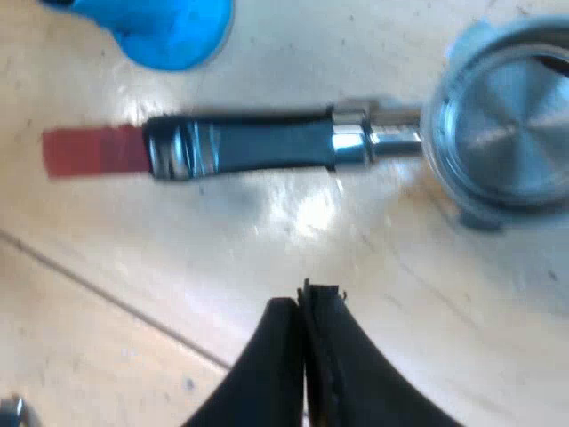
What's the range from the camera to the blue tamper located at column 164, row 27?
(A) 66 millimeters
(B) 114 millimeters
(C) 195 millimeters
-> (C)
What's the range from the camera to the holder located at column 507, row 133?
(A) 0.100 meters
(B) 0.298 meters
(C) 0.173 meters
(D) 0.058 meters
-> (C)
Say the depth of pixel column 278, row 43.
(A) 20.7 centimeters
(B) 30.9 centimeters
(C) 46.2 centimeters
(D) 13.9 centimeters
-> (A)
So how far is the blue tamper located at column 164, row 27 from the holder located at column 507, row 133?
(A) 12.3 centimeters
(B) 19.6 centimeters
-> (A)
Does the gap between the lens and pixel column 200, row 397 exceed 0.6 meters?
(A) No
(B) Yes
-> (A)
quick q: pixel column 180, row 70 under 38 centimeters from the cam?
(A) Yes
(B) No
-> (A)
